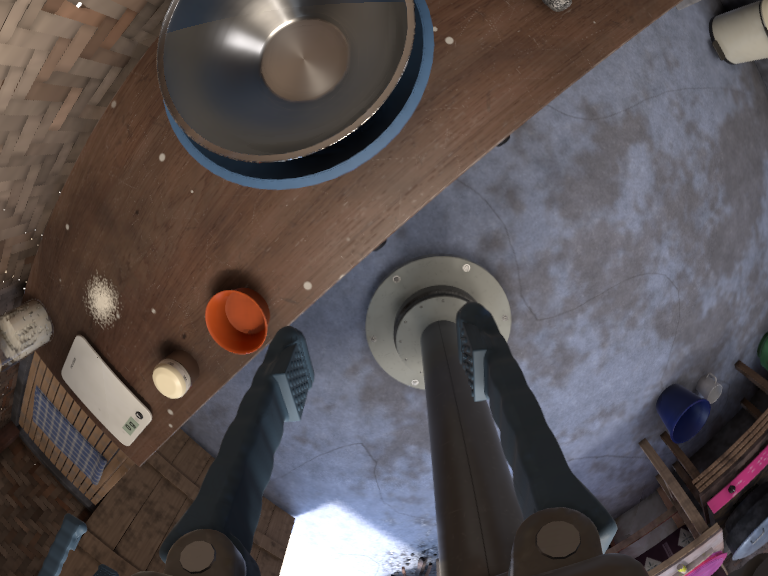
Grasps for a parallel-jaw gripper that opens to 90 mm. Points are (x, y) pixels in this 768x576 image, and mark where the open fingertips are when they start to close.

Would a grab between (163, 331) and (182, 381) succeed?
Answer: No

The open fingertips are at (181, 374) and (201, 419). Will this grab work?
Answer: No

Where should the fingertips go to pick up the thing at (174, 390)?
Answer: [[158, 354], [194, 392]]

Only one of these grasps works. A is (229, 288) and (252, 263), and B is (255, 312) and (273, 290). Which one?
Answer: B

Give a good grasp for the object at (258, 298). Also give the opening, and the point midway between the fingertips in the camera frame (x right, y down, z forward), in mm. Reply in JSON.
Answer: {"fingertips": [[250, 311], [275, 283]], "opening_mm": 58, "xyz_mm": [-163, 14, 469]}

